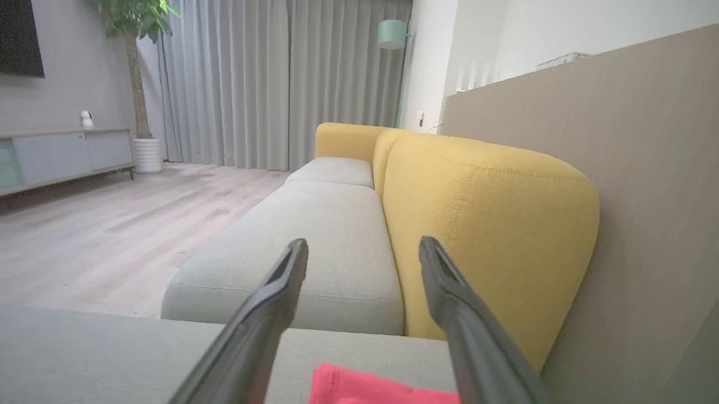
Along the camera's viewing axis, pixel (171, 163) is 3.662 m out.
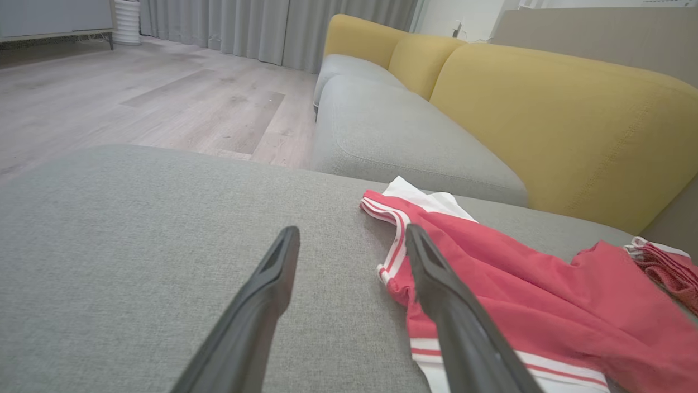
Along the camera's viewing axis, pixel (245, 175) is 0.367 m out.
